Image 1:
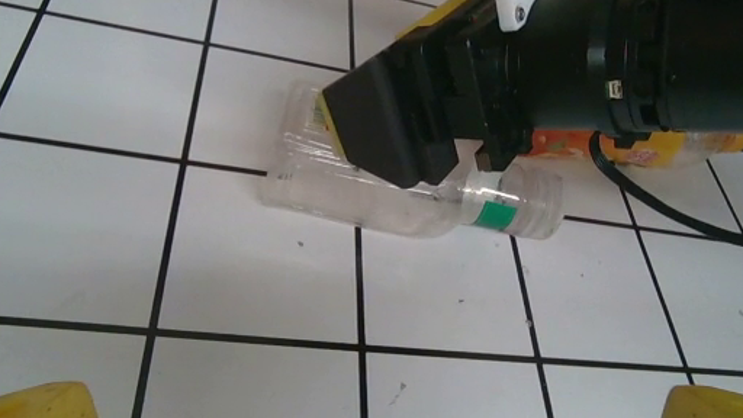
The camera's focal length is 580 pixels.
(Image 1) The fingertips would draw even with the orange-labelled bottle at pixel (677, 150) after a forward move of 30 cm.
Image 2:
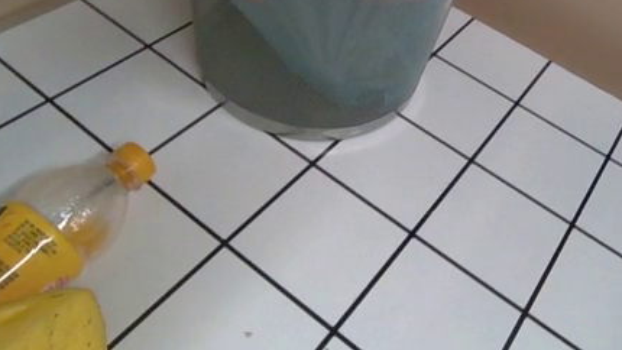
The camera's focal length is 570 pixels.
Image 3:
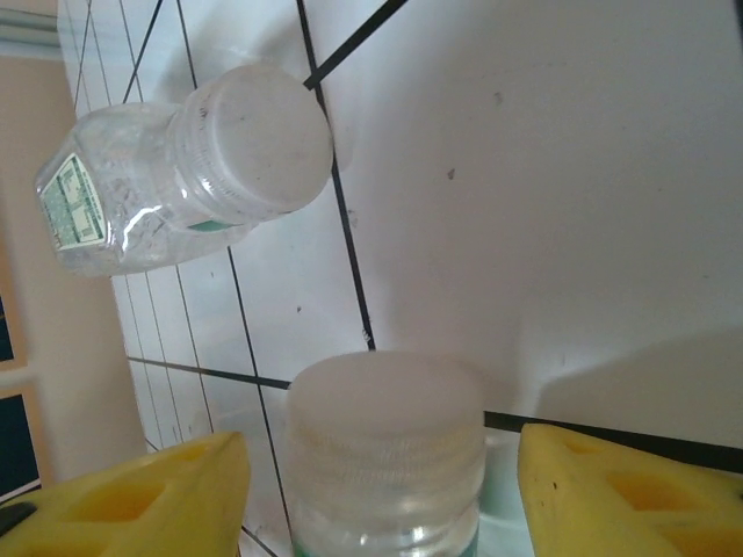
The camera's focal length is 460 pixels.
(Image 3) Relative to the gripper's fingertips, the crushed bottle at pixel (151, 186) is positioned 7 cm left, 4 cm up and 7 cm forward.
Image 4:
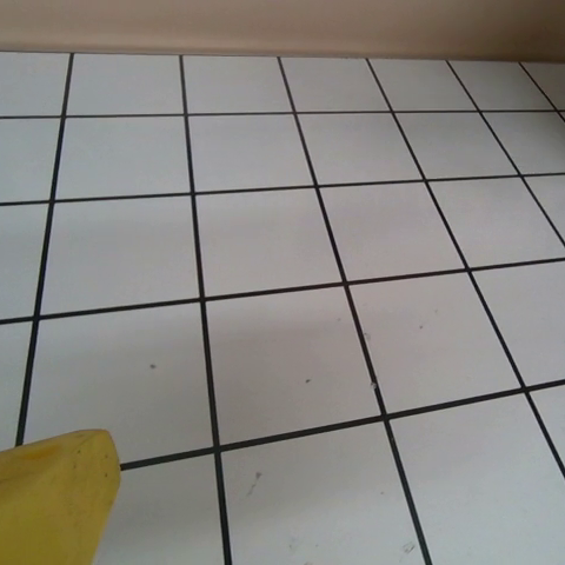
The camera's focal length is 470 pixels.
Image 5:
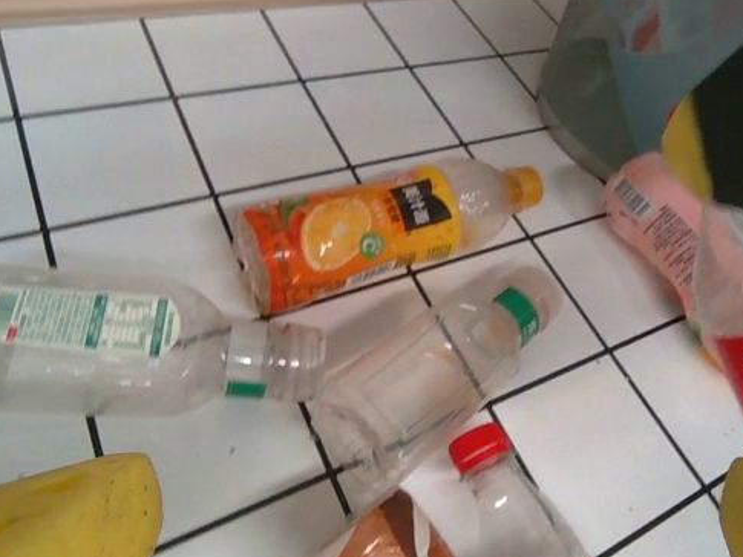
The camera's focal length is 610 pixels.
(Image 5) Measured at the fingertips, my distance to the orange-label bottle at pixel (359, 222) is 26 cm.
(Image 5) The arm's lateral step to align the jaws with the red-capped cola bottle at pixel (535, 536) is 5 cm right.
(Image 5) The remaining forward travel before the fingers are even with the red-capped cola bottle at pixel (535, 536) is 13 cm.
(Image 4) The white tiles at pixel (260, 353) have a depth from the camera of 29 cm.
